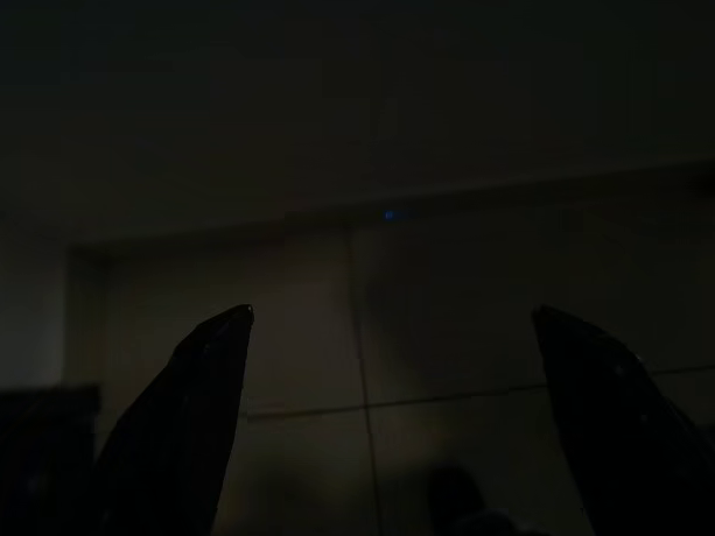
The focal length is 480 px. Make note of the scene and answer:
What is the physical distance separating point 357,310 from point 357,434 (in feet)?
0.547

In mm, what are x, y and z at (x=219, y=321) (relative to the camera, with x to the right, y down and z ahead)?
(-28, 11, 97)

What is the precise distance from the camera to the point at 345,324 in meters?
0.677

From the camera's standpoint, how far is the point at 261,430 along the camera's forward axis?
0.646 meters

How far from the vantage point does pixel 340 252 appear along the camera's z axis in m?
0.707

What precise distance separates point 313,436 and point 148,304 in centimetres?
33.7

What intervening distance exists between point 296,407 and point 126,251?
37.2 centimetres

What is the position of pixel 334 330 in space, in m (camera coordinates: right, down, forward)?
(-0.033, 0.089, 0.678)

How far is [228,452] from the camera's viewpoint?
0.094m

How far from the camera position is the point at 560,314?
0.333 ft

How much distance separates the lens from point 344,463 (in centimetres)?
62.8

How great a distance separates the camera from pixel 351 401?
0.646 meters

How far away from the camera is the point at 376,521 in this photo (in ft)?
1.993

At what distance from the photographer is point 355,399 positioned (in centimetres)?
64.7

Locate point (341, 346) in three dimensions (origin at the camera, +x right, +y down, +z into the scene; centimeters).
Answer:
(-2.3, 11.1, 67.0)
